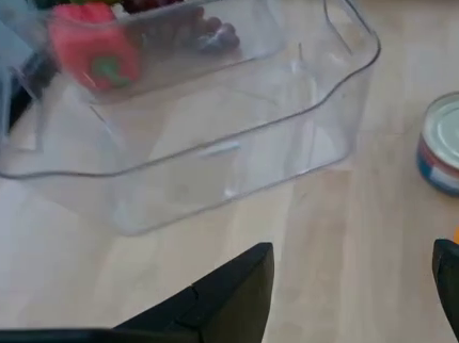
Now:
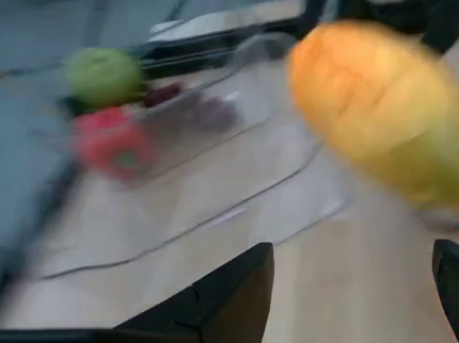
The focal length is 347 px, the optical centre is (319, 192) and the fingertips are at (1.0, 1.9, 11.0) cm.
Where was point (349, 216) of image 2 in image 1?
[348, 168]
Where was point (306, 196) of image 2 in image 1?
[306, 141]
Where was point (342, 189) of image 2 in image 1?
[344, 140]
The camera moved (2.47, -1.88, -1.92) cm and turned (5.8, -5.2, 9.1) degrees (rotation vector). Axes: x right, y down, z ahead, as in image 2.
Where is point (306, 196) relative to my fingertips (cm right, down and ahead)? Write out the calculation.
Same point in image 1: (306, 141)
Lens distortion: small
Corrected for the turn = (306, 141) rotated by (-5.8, 5.2, -9.1) degrees = (332, 177)
Disparity in x = 332 - 306 = 26 px
Pixels from centre = 332 - 319 = 13 px
Depth = (focal length * move right - pixels from centre * move ahead) / disparity = (347 * 2.47 - 13 * (-1.92)) / 26 = (857.09 - (-24.96)) / 26 = 882.05 / 26 = 33.9 cm
Right of the camera = (x - centre x) * depth / focal length = (306 - 319) * 33.9 / 347 = -1.3 cm
Down from the camera = (y - centre y) * depth / focal length = (196 - 192) * 33.9 / 347 = 0.4 cm
From the fingertips = (right, down, depth) - fingertips = (-1.3, 0.4, 33.9) - (1.0, 1.9, 11.0) = (-2.3, -1.5, 22.9) cm
Between the fingers? no
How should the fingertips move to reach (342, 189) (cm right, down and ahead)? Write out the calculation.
Same point in image 1: (344, 140)
Lens distortion: small
Corrected for the turn = (344, 140) rotated by (-5.8, 5.2, -9.1) degrees = (370, 169)
Disparity in x = 370 - 342 = 28 px
Pixels from centre = 370 - 319 = 51 px
Depth = (focal length * move right - pixels from centre * move ahead) / disparity = (347 * 2.47 - 51 * (-1.92)) / 28 = (857.09 - (-97.92)) / 28 = 955.01 / 28 = 34.1 cm
Right of the camera = (x - centre x) * depth / focal length = (342 - 319) * 34.1 / 347 = 2.3 cm
Down from the camera = (y - centre y) * depth / focal length = (189 - 192) * 34.1 / 347 = -0.3 cm
From the fingertips = (right, down, depth) - fingertips = (2.3, -0.3, 34.1) - (1.0, 1.9, 11.0) = (1.3, -2.2, 23.1) cm
Between the fingers? no
